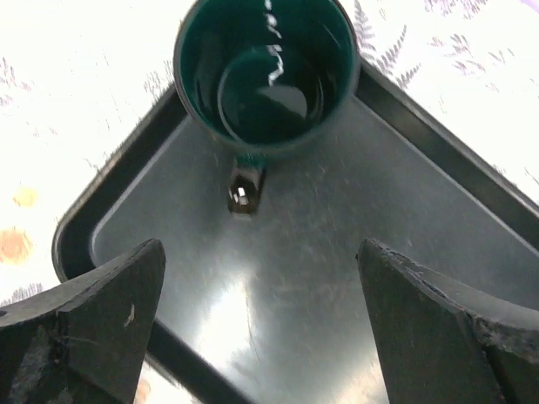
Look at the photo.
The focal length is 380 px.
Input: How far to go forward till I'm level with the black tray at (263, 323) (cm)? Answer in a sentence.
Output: The axial distance from the jaws to the black tray at (263, 323) is 2.2 cm.
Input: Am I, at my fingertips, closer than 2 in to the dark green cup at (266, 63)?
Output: no
